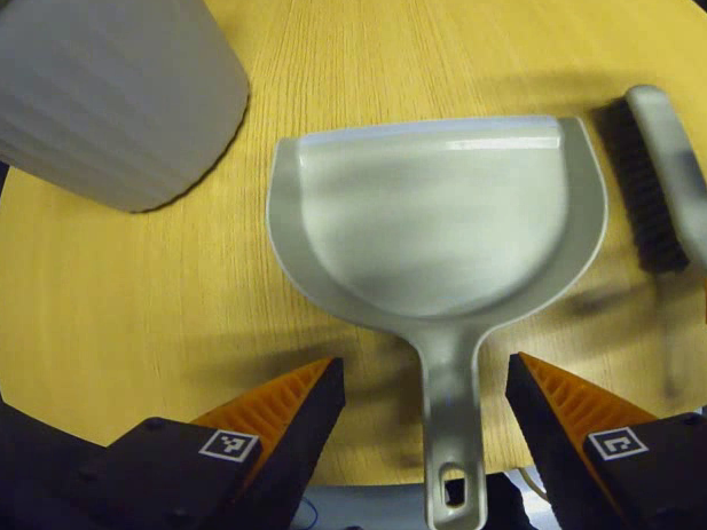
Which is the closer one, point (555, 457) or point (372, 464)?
point (555, 457)

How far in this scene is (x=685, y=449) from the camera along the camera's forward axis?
50 mm

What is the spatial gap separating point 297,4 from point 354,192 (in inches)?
10.36

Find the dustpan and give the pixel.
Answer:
(436, 215)

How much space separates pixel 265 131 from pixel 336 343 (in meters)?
0.179

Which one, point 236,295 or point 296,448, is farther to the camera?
point 236,295

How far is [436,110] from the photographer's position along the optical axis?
0.228 metres

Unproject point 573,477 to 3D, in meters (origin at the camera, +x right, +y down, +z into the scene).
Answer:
(0.054, 0.067, 0.069)

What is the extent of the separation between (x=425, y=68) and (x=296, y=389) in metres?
0.258

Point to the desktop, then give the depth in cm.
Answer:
(395, 15), 25.4 cm

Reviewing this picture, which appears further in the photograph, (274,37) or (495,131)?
(274,37)

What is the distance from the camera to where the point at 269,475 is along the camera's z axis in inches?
3.20

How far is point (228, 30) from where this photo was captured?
0.293 metres

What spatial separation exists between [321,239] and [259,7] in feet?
1.026

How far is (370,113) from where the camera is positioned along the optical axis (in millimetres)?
238

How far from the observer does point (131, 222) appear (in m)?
0.268

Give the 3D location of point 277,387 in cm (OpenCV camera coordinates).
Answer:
(-3.0, 5.2, 12.9)

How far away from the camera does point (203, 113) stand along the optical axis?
0.676ft

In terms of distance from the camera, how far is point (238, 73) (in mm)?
228
